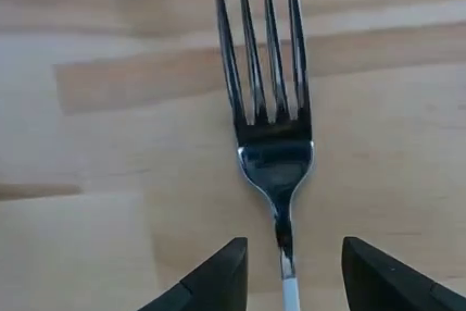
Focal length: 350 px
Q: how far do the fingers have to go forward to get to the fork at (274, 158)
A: roughly 2.1 centimetres
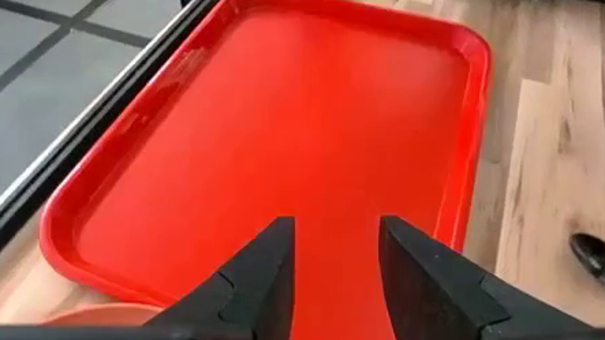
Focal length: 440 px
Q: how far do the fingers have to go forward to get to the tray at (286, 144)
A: roughly 34.4 centimetres
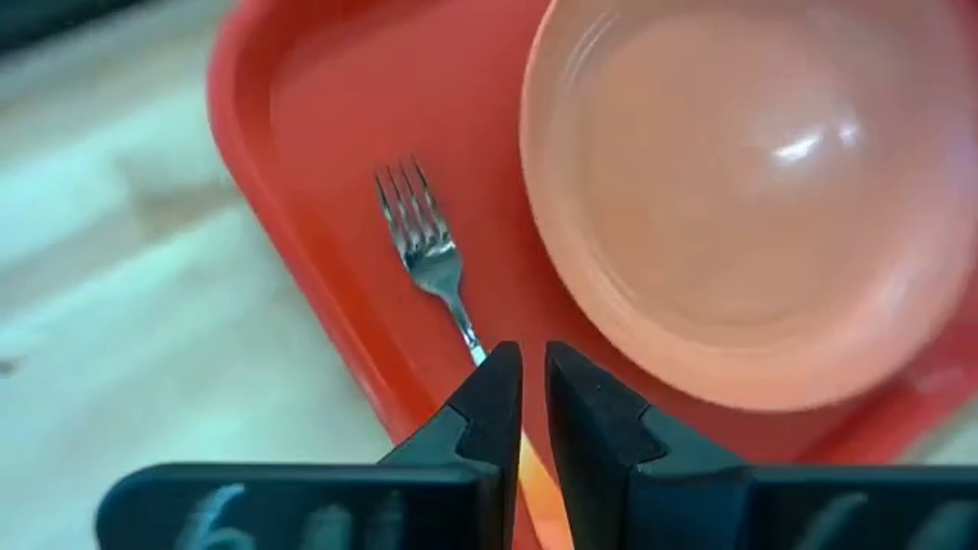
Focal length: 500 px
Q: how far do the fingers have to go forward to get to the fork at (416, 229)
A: roughly 13.3 centimetres
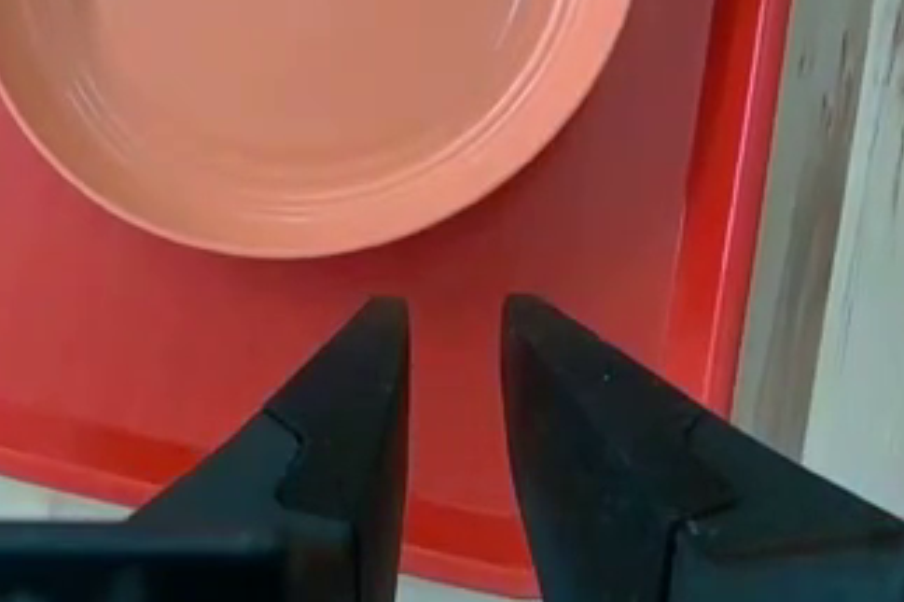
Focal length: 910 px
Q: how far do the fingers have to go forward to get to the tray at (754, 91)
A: roughly 20.9 centimetres
